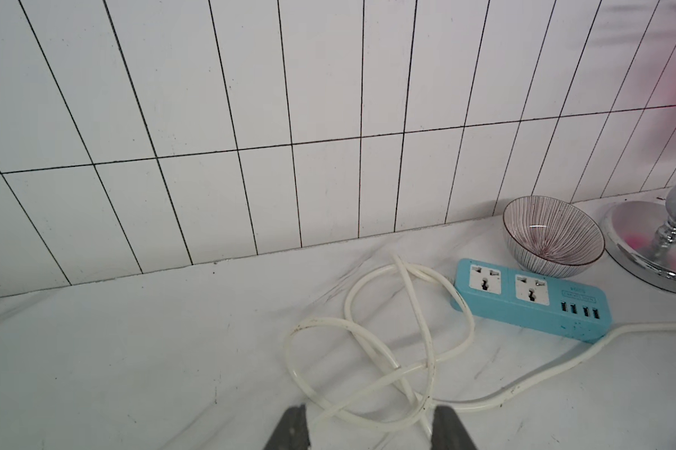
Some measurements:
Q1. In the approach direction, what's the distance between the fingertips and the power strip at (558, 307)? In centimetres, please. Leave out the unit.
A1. 24.2

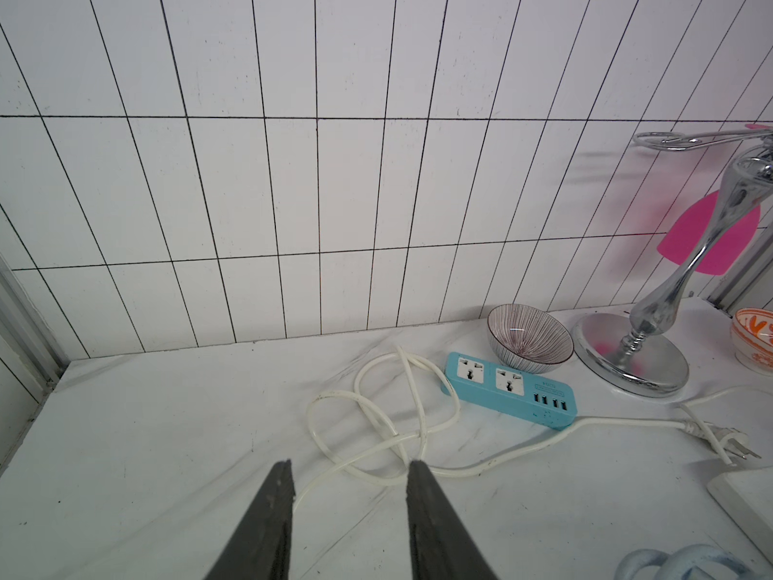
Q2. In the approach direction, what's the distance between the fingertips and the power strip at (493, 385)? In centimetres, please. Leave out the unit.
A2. 25.6

